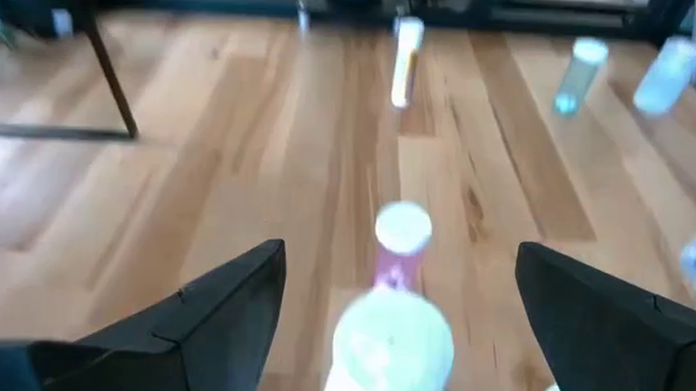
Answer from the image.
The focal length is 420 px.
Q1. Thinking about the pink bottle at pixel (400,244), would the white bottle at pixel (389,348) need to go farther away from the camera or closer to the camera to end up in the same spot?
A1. Farther

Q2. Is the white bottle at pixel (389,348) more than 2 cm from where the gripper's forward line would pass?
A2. Yes

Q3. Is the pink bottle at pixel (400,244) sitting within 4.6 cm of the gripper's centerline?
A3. Yes

